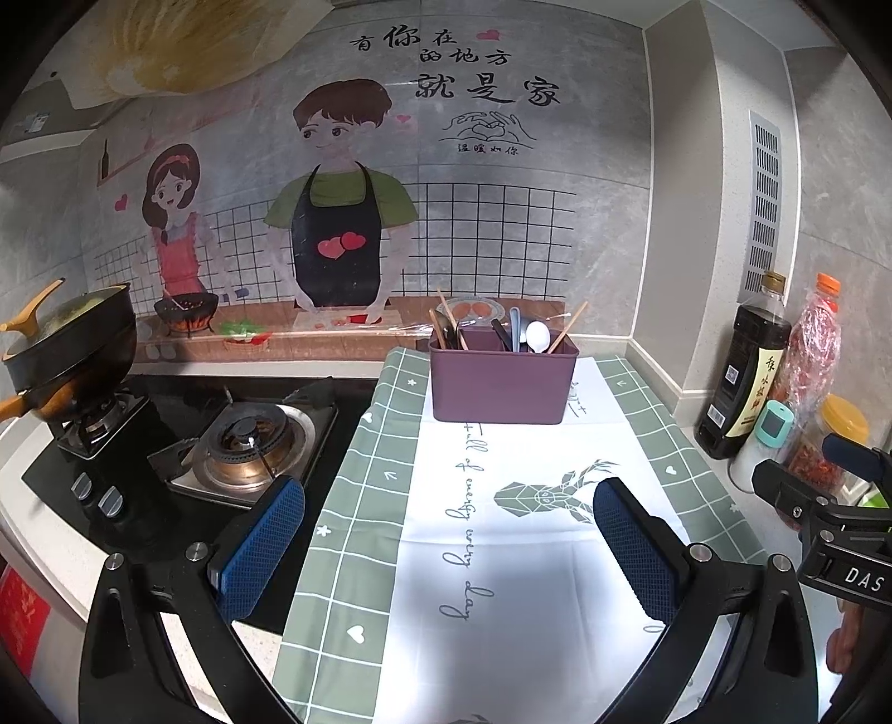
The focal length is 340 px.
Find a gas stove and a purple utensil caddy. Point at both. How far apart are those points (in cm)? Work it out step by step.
Gas stove: pixel (184, 451), depth ≈ 33.4 cm
Purple utensil caddy: pixel (484, 383), depth ≈ 43.3 cm
Gap across the image ≈ 39.1 cm
Depth gap = 43.3 - 33.4 = 9.9 cm
Total distance = √(gap across the image² + depth gap²) = √(39.1² + 9.9²) = 40.3 cm
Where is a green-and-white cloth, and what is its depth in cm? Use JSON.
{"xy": [509, 614], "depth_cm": 23.1}
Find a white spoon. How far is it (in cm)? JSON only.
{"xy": [537, 333], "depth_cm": 45.7}
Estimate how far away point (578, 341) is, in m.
0.60
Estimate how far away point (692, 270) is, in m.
0.39
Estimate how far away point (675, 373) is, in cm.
45.3
